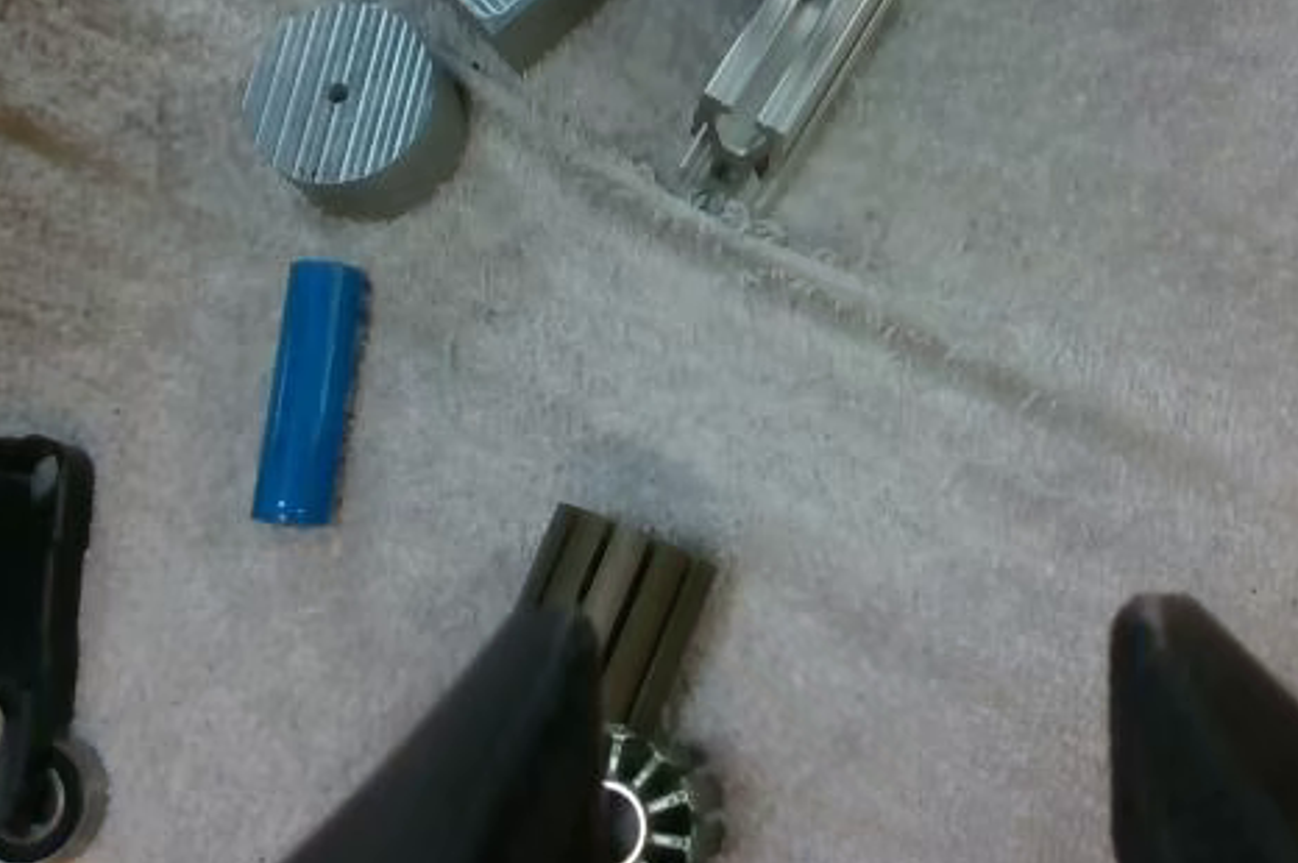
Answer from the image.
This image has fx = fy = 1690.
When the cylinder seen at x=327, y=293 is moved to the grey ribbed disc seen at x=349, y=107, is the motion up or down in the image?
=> Up
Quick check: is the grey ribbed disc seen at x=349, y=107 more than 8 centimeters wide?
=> Nope
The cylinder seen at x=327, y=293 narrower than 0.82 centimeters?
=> Nope
